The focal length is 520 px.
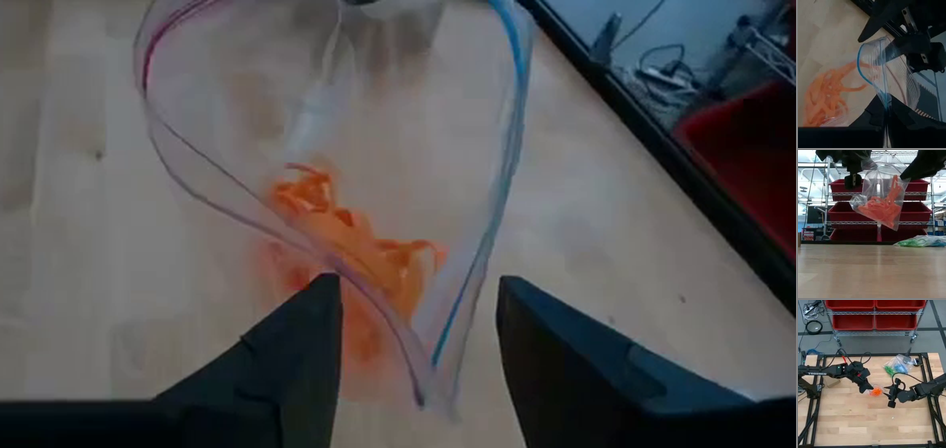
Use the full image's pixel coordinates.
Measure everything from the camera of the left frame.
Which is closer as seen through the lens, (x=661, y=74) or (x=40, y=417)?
(x=40, y=417)

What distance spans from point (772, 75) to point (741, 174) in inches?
8.79

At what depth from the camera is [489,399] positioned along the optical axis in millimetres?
305

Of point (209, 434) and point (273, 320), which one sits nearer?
point (209, 434)

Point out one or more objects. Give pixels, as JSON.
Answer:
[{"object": "orange bands", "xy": [347, 245]}]

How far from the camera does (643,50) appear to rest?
2302mm

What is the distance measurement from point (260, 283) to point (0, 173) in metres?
0.183

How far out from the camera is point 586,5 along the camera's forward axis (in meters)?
2.528

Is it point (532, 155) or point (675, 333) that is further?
point (532, 155)

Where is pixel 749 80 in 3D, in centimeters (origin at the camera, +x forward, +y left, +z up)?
(122.8, -80.7, 33.2)

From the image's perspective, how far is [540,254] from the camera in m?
0.389

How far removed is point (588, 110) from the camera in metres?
0.534

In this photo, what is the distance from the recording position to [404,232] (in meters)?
0.367

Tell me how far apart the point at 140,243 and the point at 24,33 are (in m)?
0.242

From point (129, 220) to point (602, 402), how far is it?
317 mm

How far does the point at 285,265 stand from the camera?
1.066 ft

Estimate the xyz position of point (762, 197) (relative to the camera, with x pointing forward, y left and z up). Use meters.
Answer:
(1.199, -0.813, 0.061)

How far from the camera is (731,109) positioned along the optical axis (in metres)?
1.226
